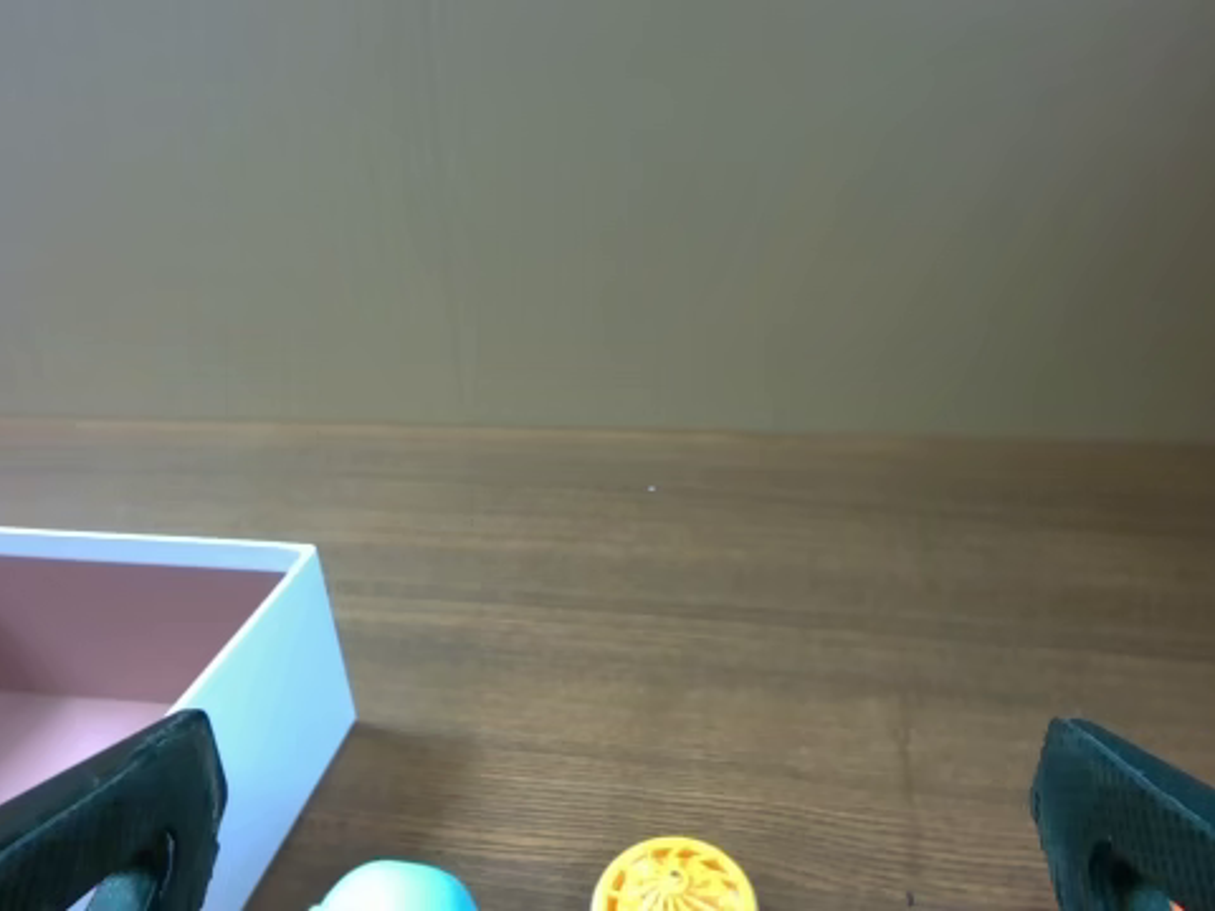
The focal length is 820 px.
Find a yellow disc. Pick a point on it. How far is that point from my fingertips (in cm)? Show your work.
Where the fingertips would meet: pixel (633, 754), depth: about 9.5 cm
Yellow disc: pixel (674, 874), depth: about 26.4 cm
Ahead = object depth - fingertip depth = 26.4 - 9.5 = 16.9 cm
Right of the fingertips: about 1.3 cm
Down from the fingertips: about 10.1 cm
Distance = sqrt(ahead^2 + right^2 + down^2) = sqrt(16.9^2 + 1.3^2 + 10.1^2) = 19.7 cm
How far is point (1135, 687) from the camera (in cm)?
37.2
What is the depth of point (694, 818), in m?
0.314
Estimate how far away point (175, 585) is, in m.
0.337
